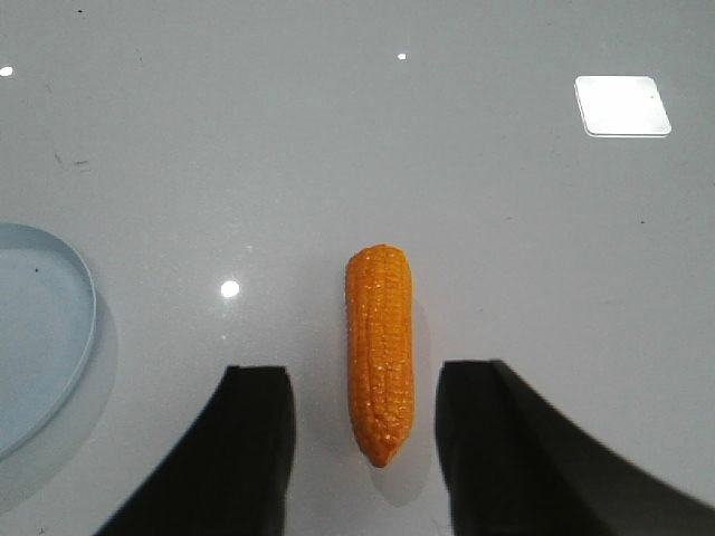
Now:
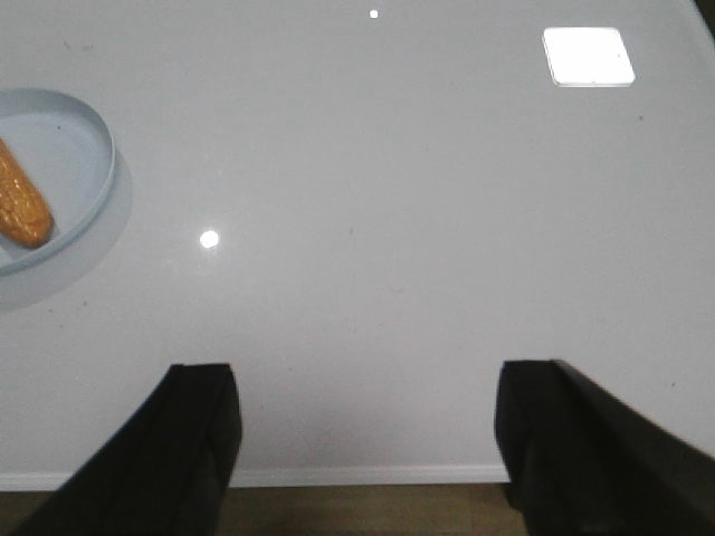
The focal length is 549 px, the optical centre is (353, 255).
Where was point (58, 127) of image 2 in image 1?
[37, 268]
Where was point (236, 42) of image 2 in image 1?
[250, 157]
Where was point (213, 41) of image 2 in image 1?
[224, 156]
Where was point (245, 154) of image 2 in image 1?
[255, 305]
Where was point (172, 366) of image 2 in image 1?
on the gripper
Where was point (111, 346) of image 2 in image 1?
out of view
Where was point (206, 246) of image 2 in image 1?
hidden
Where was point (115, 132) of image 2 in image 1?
[103, 274]
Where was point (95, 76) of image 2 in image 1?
[85, 200]
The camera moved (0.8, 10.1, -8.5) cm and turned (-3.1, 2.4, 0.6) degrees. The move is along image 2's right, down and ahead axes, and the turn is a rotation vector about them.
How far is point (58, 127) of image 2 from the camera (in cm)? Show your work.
Match in image 1: (37, 268)
Lens distortion: small
Without the rotation = (37, 268) rotated by (3.1, -2.4, -0.6) degrees = (6, 242)
Disparity in y = 242 − 127 = 115 px
Pixels from centre = 242 − 255 = -13 px
Depth = (focal length × move down − pixels from centre × move ahead) ÷ disparity = (549 × 10.1 − (-13) × (-8.5)) ÷ 115 = (5544.9 − 110.5) ÷ 115 = 5434.4 ÷ 115 = 47.3 cm
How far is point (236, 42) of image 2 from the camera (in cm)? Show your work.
Match in image 1: (250, 157)
Lens distortion: small
Without the rotation = (250, 157) rotated by (3.1, -2.4, -0.6) degrees = (223, 126)
Disparity in y = 126 − 42 = 84 px
Pixels from centre = 126 − 255 = -129 px
Depth = (focal length × move down − pixels from centre × move ahead) ÷ disparity = (549 × 10.1 − (-129) × (-8.5)) ÷ 84 = (5544.9 − 1096.5) ÷ 84 = 4448.4 ÷ 84 = 53.0 cm
